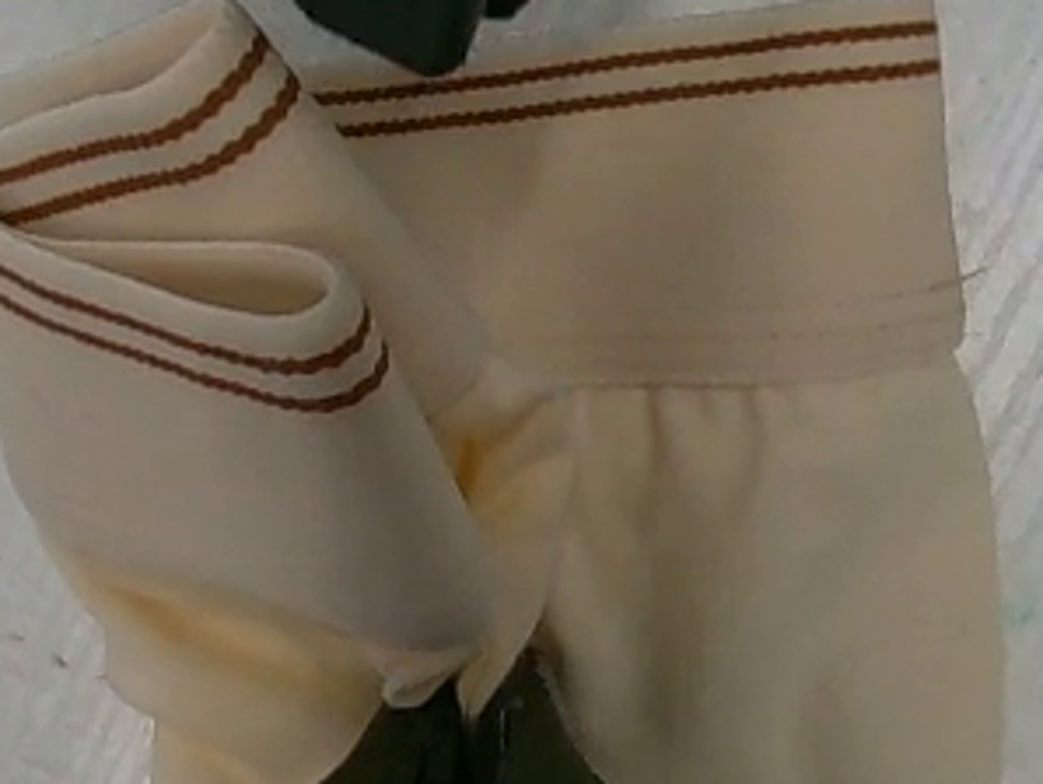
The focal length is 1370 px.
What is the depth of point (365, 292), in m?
0.14
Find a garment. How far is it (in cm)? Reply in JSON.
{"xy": [397, 379], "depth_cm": 13.4}
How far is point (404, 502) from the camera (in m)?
0.13
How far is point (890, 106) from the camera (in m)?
0.14
